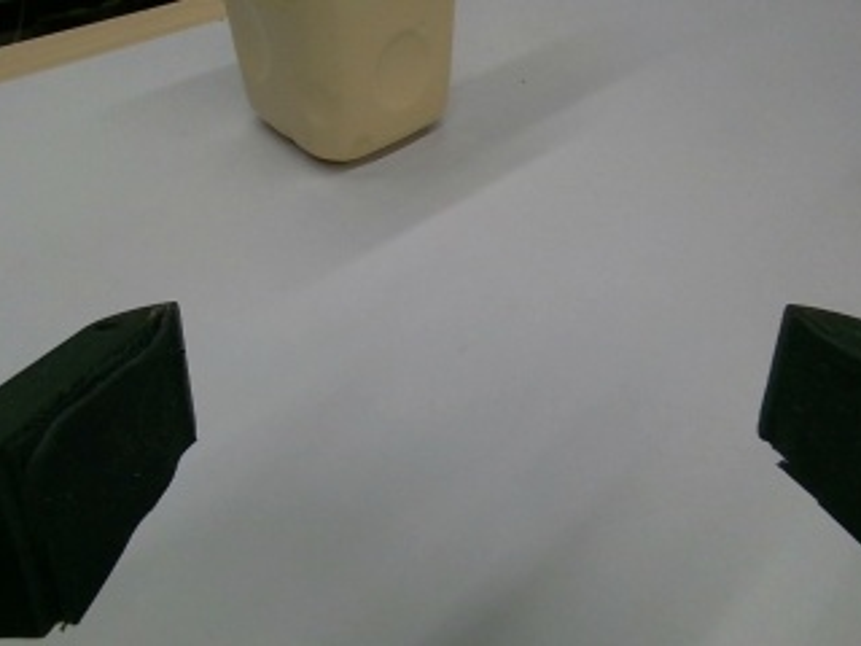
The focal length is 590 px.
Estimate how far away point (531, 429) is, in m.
0.186
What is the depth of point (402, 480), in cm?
17.3
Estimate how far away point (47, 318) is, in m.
0.208
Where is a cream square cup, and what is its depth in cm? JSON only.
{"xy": [343, 60], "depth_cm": 23.1}
